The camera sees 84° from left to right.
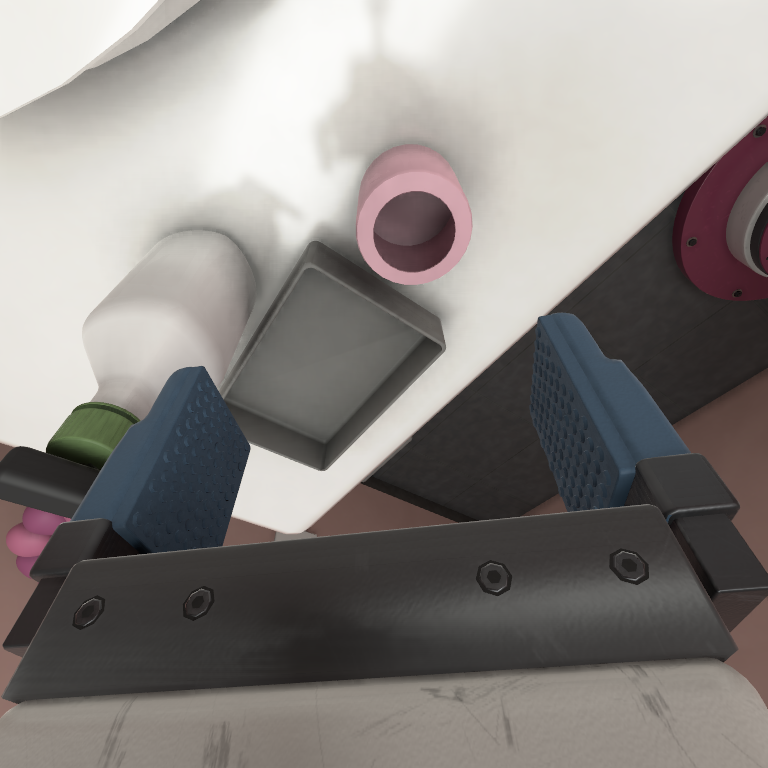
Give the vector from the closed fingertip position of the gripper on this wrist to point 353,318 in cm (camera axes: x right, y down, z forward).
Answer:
(-2.0, -5.0, 17.8)

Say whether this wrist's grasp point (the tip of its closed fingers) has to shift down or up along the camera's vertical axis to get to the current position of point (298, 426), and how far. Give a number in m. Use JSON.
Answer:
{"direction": "down", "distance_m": 0.037}

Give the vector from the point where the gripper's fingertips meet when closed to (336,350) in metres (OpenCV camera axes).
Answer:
(-0.034, -0.028, 0.196)

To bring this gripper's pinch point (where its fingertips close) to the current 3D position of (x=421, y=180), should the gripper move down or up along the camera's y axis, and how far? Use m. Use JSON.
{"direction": "up", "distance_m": 0.097}

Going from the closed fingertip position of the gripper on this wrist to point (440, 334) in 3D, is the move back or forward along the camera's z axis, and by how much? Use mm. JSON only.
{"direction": "forward", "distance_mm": 160}

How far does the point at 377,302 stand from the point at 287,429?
0.170 metres

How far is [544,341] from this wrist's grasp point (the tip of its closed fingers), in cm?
5.1

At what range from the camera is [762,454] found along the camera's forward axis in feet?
4.475

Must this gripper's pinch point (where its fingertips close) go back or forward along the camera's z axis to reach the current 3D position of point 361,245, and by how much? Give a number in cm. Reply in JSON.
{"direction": "forward", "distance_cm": 8.8}

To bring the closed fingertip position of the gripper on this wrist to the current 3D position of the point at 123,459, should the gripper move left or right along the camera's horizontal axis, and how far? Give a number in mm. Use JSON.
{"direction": "left", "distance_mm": 58}

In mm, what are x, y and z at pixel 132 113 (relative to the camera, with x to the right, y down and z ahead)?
(-134, -144, 226)

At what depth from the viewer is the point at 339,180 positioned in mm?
249

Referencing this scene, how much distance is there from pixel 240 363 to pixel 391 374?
0.116m

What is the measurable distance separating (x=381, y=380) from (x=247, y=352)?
0.109 m

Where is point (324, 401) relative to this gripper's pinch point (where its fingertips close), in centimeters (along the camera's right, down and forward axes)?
(-4.9, 1.3, 23.2)

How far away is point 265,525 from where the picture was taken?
19.79 inches

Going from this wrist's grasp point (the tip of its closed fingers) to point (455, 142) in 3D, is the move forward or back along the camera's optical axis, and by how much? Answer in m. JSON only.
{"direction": "forward", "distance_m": 0.106}

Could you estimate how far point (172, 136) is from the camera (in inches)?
9.19

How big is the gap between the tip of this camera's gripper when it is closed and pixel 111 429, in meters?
0.112

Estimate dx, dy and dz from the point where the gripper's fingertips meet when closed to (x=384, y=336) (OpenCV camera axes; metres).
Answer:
(0.003, -0.038, 0.188)
